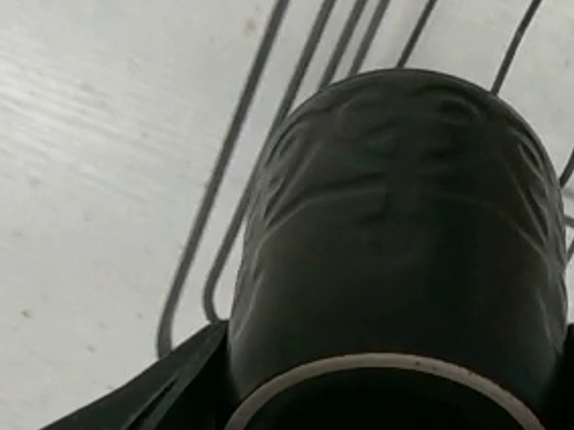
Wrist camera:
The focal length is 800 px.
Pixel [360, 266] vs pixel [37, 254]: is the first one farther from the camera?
nope
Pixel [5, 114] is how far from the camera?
around 34.9 cm
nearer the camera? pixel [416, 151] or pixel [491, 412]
pixel [491, 412]
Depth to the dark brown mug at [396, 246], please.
around 11.8 cm
